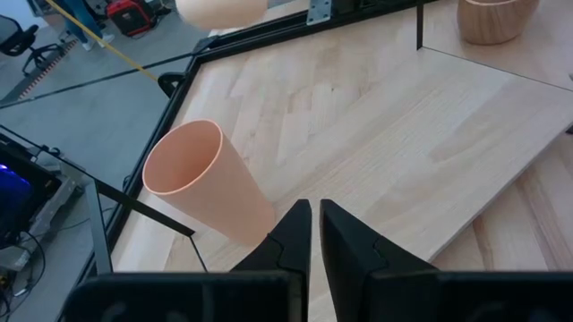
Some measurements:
Horizontal alignment with the orange cup at column 218, row 200 requires moving which way, left or right?

left

How far past the fingertips, in the pointing direction, is the orange cup at column 218, row 200? Round it.

12 centimetres

